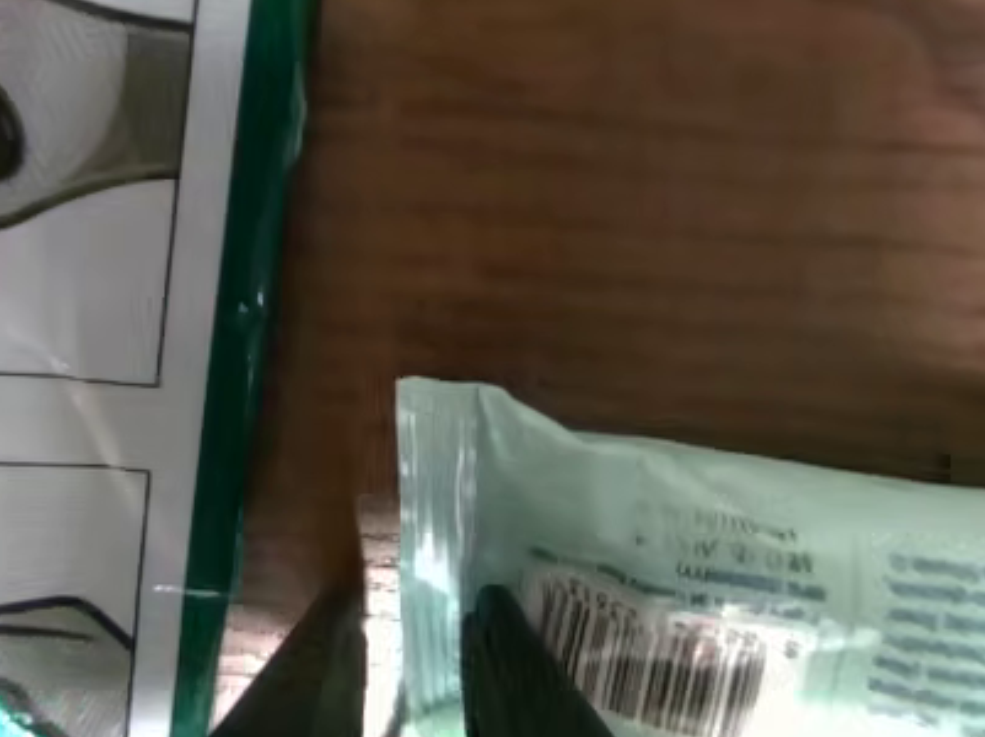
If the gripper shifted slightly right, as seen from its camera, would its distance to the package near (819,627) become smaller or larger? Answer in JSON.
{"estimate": "smaller"}

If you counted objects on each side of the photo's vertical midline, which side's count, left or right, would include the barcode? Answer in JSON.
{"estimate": "right"}

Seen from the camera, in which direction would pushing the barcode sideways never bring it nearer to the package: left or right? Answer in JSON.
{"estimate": "left"}

